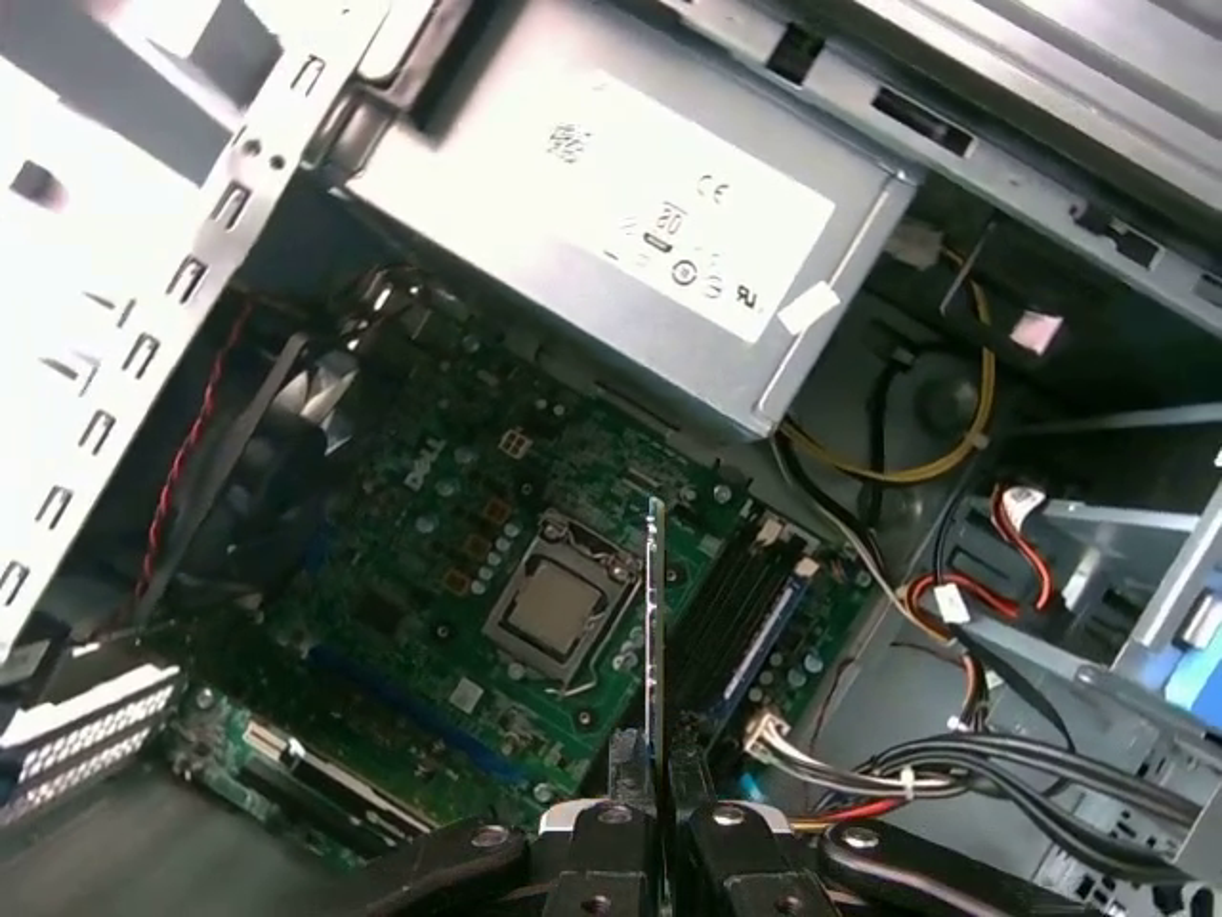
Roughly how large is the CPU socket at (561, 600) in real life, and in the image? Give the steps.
Physical span ≈ 6.5 cm
Opposite edges: (524, 662), (599, 538)
Span in pixels = √((599 − 524)² + (662 − 538)²) = 145 px
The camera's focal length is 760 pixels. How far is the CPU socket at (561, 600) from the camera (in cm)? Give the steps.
Distance from the camera = focal length × physical span ÷ span in pixels = 760 × 6.5 ÷ 145 = 34.1 cm
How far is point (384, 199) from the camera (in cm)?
20.1
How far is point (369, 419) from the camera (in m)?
0.29
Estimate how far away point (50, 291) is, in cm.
35.8
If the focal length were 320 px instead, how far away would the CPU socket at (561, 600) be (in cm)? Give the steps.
Distance from the camera = focal length × physical span ÷ span in pixels = 320 × 6.5 ÷ 145 = 14.3 cm
